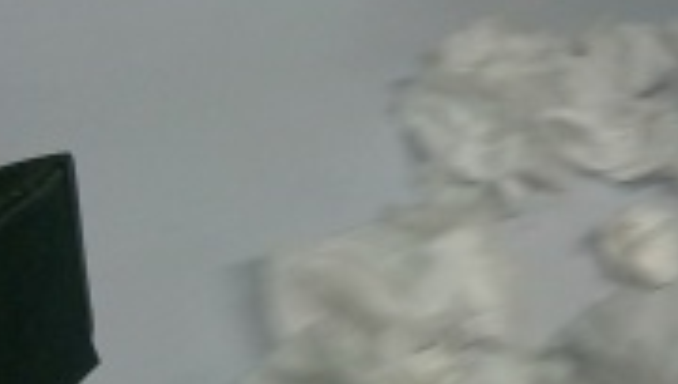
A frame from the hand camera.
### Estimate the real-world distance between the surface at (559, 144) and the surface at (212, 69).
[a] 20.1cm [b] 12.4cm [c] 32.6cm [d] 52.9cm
b

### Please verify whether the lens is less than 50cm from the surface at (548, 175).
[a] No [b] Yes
b

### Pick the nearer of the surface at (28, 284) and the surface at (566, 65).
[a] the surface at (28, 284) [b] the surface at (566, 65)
a

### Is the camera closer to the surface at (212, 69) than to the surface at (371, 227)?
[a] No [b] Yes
a

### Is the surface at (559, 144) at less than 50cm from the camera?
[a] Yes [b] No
a

